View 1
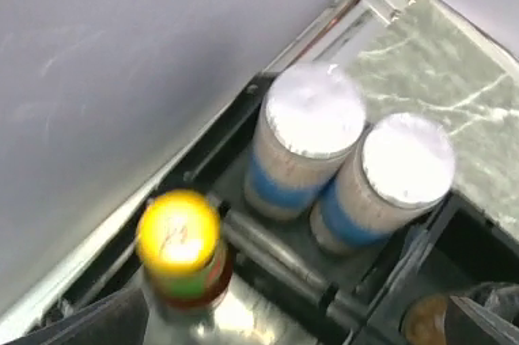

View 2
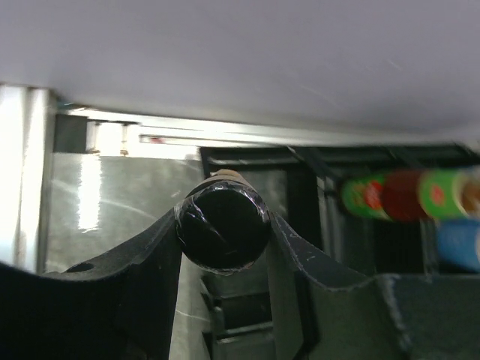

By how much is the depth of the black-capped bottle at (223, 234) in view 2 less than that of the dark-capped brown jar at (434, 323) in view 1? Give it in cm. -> 25.7 cm
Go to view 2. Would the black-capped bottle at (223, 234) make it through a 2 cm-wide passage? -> no
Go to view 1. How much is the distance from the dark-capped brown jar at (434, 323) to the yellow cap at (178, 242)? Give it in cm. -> approximately 22.4 cm
